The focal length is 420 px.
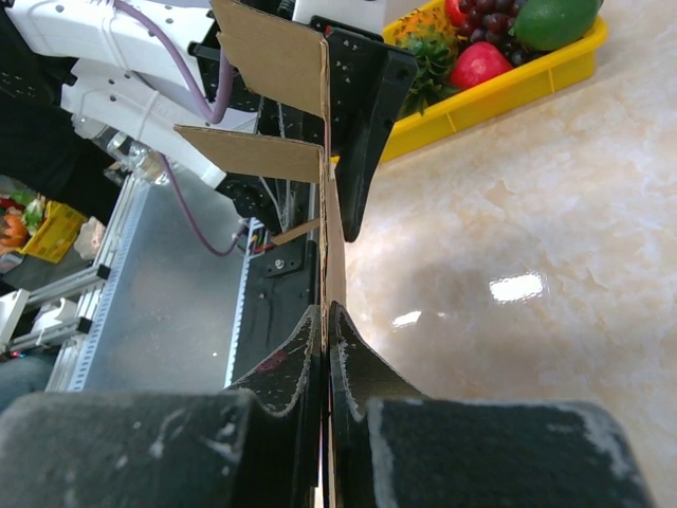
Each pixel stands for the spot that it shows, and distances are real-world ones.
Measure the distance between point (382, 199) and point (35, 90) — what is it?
0.42 m

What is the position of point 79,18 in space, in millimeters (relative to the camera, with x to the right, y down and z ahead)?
(-231, -213, 366)

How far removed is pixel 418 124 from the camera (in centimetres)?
53.4

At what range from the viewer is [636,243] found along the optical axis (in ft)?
1.26

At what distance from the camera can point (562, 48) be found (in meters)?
0.46

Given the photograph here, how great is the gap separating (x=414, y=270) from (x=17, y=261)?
13.281 feet

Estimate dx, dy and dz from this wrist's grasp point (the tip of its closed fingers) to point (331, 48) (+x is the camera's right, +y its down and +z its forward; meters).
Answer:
(0.000, -0.150, 0.106)

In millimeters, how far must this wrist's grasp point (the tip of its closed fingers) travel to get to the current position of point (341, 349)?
48

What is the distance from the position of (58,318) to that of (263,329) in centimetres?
56.6

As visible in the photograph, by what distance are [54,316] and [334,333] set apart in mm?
968

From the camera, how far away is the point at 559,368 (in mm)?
370

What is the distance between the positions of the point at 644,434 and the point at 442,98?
0.41m

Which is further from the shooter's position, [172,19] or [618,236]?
[618,236]

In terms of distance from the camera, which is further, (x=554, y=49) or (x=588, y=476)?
(x=554, y=49)

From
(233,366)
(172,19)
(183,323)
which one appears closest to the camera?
(172,19)

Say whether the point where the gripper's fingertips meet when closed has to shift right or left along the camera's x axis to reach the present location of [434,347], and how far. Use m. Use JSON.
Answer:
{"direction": "right", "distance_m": 0.105}

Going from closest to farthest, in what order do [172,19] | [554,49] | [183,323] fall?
[172,19] < [554,49] < [183,323]

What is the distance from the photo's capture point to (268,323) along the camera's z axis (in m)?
0.57

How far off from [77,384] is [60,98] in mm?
520

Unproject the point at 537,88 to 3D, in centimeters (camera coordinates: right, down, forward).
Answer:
(24.5, -20.8, 50.4)

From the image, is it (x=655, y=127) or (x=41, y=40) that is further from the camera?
(x=655, y=127)

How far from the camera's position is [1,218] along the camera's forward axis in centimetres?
299.5

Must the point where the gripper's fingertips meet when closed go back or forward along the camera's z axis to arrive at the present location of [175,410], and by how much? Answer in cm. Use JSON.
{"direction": "back", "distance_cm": 11.6}

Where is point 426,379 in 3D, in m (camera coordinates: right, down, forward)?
(0.091, 0.126, 0.427)

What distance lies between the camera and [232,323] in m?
0.61

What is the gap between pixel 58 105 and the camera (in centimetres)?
45.1

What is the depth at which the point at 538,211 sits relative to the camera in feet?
1.48
